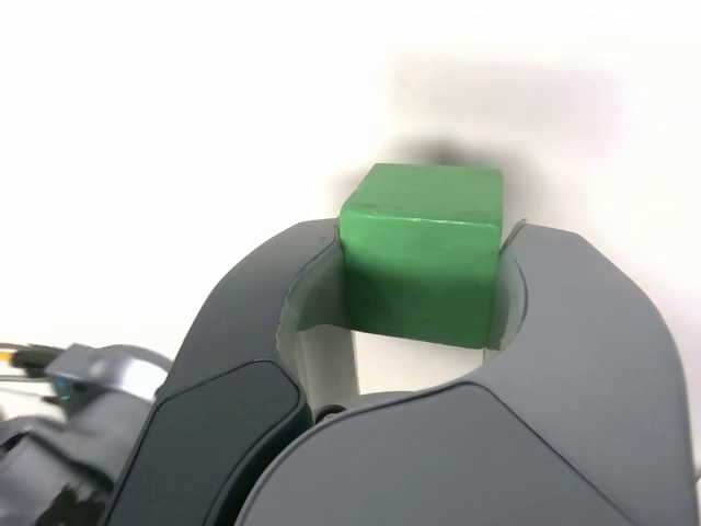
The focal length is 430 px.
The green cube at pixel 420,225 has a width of 3.6 cm.
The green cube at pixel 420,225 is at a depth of 9.8 cm.
